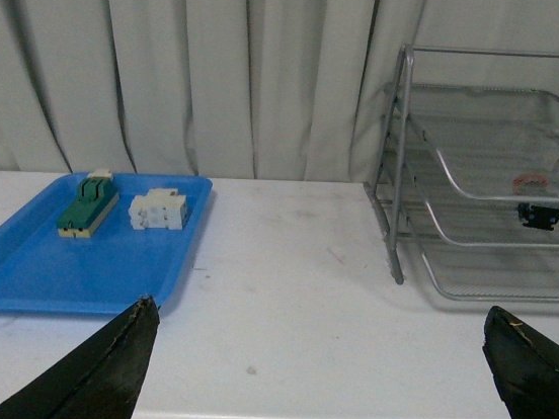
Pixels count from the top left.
The spot at (512, 322) sits 8.8 centimetres from the camera.
Measured from the camera, the farther of the spot at (269, 100) and the spot at (250, 274) is the spot at (269, 100).
From the lens, the spot at (276, 266) is about 53.0 centimetres away.
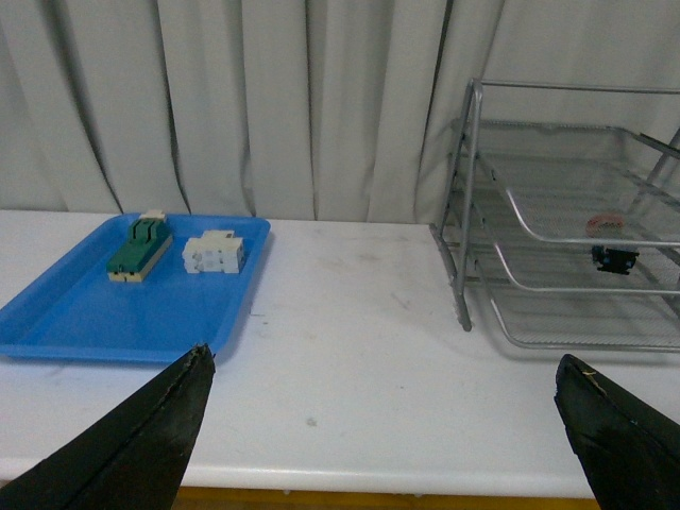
The spot at (366, 430) sits 38.4 centimetres from the camera.
Measured from the camera, the farther of the spot at (658, 65) and the spot at (269, 460) is the spot at (658, 65).
From the lens, the spot at (345, 242) is about 68.3 centimetres away.
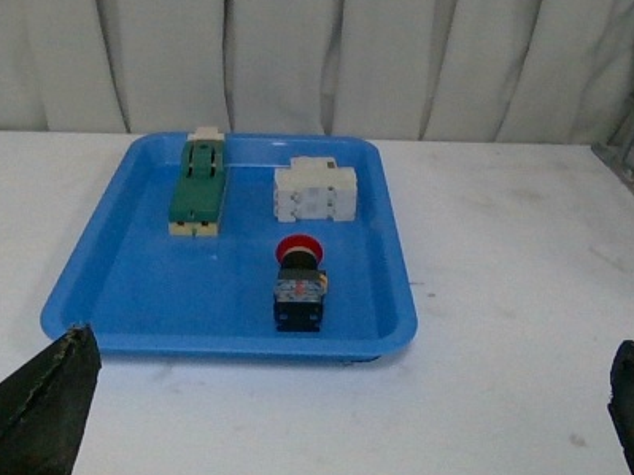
The spot at (32, 366) sits 8.6 centimetres from the camera.
Measured from the camera, the farther of the spot at (548, 283) and the spot at (455, 132) is the spot at (455, 132).
From the lens, the spot at (119, 46) is about 65.1 centimetres away.
